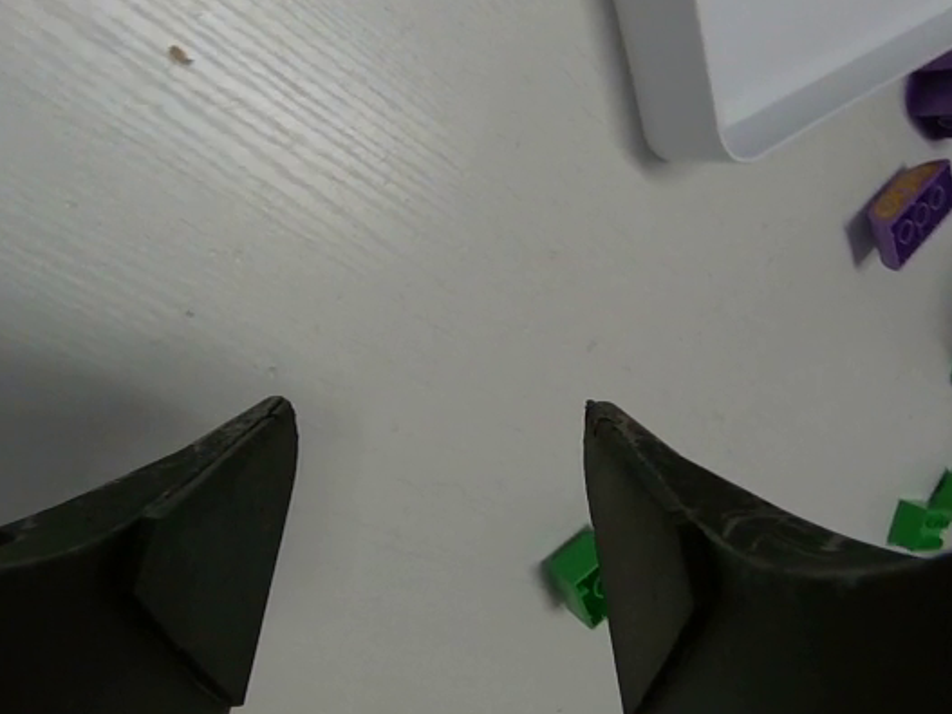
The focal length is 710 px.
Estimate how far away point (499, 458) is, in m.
0.307
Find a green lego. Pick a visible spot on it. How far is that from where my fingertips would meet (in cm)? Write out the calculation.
Where the fingertips would meet: at (437, 415), depth ≈ 14.9 cm
Green lego: at (571, 573), depth ≈ 32.2 cm
Forward = object depth - fingertip depth = 32.2 - 14.9 = 17.3 cm
Right of the fingertips ≈ 5.5 cm
Down from the fingertips ≈ 9.2 cm
Straight-line distance = sqrt(forward^2 + right^2 + down^2) = sqrt(17.3^2 + 5.5^2 + 9.2^2) = 20.4 cm
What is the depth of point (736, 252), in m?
0.355
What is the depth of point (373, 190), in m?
0.252
